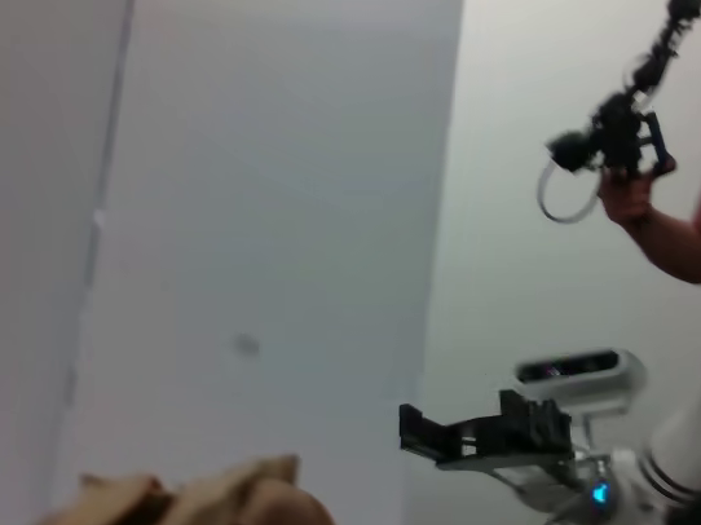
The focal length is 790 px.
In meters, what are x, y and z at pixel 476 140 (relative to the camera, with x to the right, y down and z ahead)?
(0.344, -0.334, 2.168)

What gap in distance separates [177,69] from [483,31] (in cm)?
139.5

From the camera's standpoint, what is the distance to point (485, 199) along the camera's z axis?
216.0 centimetres

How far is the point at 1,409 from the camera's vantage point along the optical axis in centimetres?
78.1

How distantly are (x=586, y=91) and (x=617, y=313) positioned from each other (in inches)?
23.77

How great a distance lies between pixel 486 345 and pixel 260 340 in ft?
4.275

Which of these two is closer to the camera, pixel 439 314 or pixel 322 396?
pixel 322 396

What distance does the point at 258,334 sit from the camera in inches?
35.41

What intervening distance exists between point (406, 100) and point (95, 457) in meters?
0.547

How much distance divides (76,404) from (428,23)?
610mm

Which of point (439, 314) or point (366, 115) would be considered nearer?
point (366, 115)

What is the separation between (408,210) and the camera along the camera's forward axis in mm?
931

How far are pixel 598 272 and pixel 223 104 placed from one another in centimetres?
146.3

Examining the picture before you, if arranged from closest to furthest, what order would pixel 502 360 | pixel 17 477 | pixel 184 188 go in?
pixel 17 477 < pixel 184 188 < pixel 502 360

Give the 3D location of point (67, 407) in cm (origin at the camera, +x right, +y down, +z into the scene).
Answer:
(-31.6, 16.3, 87.7)

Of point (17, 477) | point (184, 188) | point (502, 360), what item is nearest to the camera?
point (17, 477)

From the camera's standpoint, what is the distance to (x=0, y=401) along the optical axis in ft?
2.550

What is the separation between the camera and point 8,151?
758 millimetres

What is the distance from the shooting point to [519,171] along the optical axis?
2161 mm

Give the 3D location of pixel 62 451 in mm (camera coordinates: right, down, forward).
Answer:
(-319, 210, 869)

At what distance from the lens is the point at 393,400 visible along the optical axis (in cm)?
89.0

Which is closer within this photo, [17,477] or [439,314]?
[17,477]

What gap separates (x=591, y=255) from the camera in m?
2.150
